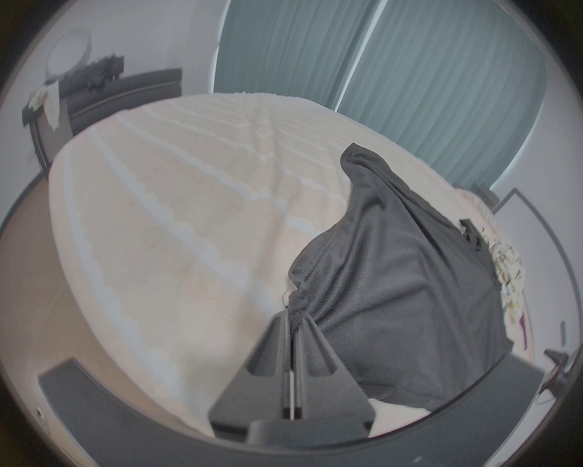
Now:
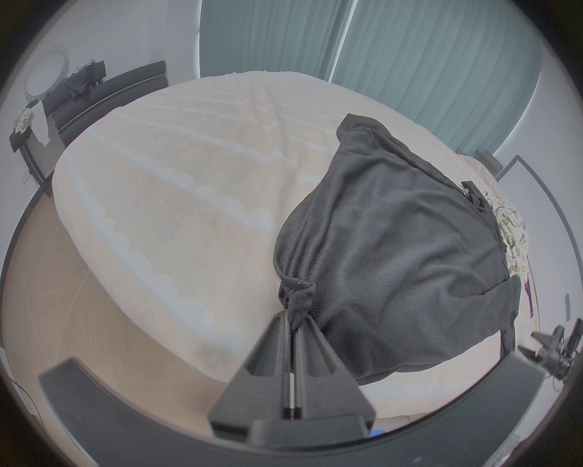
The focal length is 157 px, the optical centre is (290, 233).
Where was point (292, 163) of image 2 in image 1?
[281, 203]
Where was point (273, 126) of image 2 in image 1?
[269, 157]
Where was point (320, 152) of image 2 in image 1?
[314, 190]
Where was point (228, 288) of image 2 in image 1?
[193, 346]
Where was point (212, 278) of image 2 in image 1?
[178, 333]
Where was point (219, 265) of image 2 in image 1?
[186, 319]
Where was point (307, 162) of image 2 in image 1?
[298, 202]
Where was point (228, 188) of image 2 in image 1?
[207, 228]
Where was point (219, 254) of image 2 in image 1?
[188, 307]
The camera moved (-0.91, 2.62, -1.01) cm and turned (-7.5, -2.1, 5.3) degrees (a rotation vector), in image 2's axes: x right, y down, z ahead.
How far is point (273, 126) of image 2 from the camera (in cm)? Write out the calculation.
In image 1: (269, 157)
Lens distortion: too large to triangulate
Estimated depth ~ 20.5 cm
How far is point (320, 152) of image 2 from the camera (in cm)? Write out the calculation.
In image 1: (314, 190)
Lens distortion: too large to triangulate
Estimated depth ~ 19.3 cm
